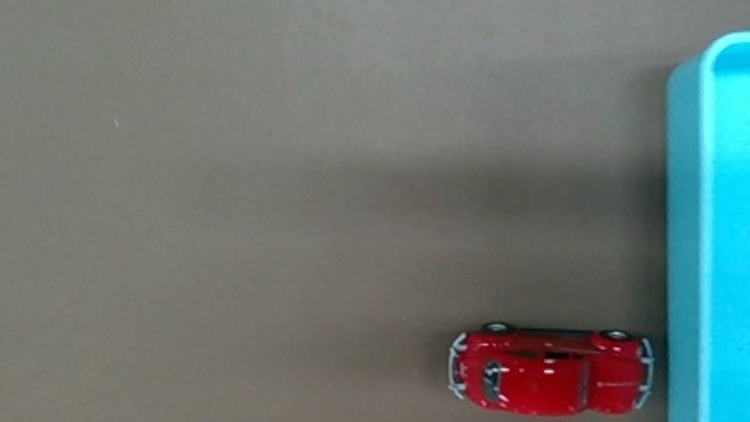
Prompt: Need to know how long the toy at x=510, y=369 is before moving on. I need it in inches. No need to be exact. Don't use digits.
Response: Five inches

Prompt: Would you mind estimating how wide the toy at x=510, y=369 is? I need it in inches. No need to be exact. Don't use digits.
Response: Two inches

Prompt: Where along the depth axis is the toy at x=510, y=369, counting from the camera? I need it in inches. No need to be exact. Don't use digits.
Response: Sixteen inches

